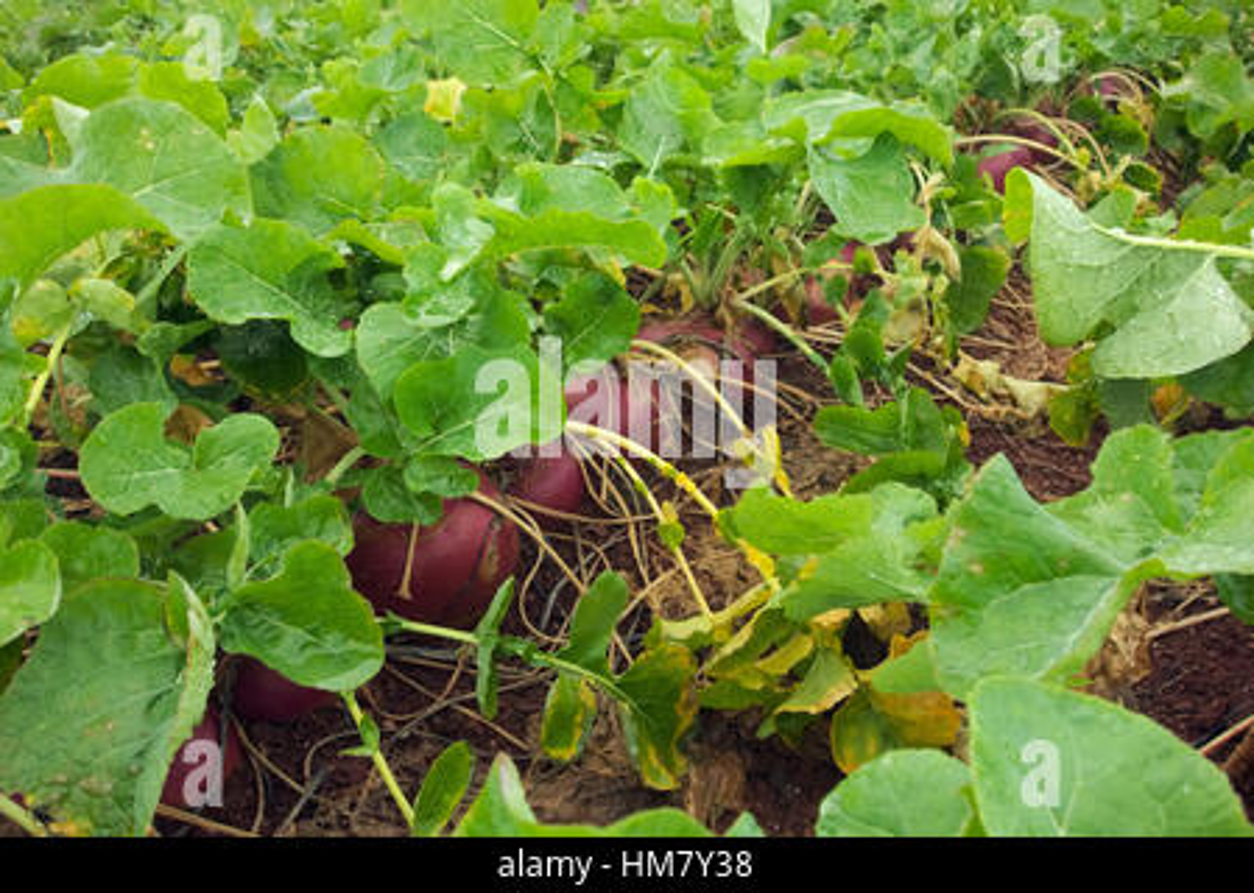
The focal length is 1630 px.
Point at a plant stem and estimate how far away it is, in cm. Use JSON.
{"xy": [649, 459], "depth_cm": 117.6}
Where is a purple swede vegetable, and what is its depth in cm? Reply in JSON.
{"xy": [437, 562], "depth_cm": 116.2}
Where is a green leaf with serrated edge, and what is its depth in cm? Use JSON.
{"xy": [523, 821], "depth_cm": 76.2}
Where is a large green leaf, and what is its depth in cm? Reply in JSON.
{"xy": [1018, 590], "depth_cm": 85.3}
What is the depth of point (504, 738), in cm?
114.0
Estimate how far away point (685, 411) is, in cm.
139.6
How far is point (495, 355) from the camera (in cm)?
104.1
